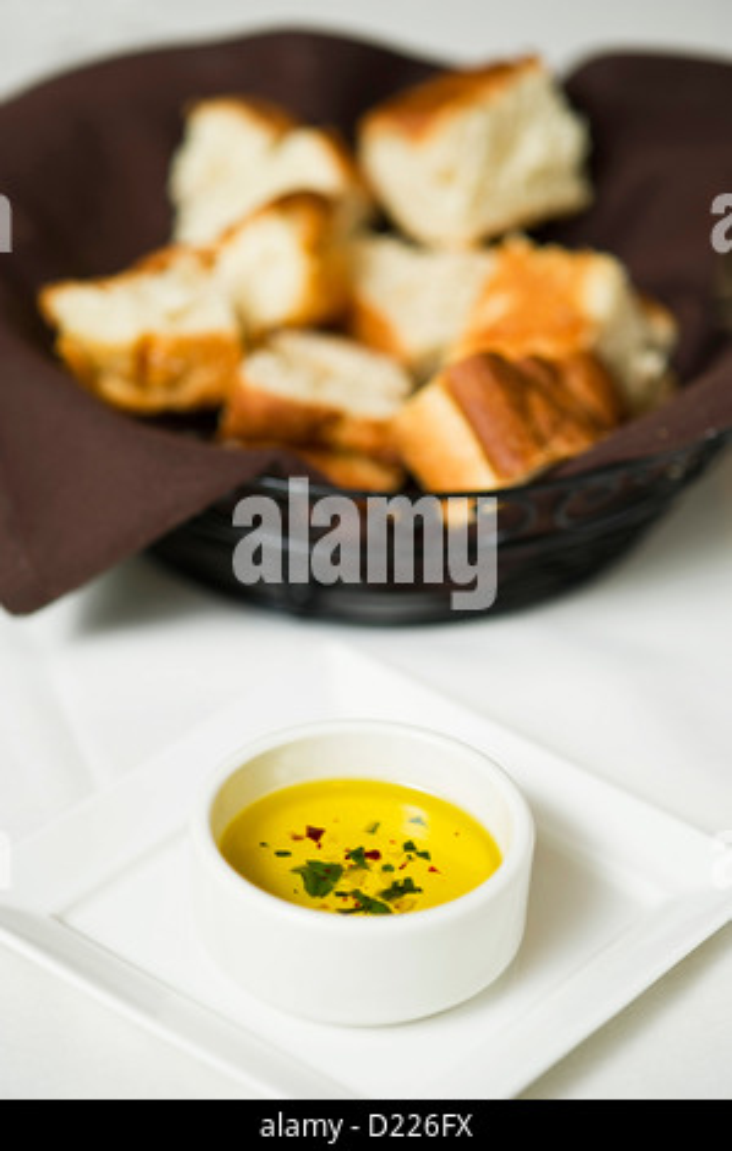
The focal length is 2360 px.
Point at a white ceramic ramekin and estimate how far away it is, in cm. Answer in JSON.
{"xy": [363, 944], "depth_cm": 52.1}
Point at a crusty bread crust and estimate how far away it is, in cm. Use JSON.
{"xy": [478, 155], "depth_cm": 86.4}
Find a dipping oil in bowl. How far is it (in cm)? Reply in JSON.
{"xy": [361, 848], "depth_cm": 55.7}
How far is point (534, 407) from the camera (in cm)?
71.9
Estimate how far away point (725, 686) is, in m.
0.713
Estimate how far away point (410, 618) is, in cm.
72.7
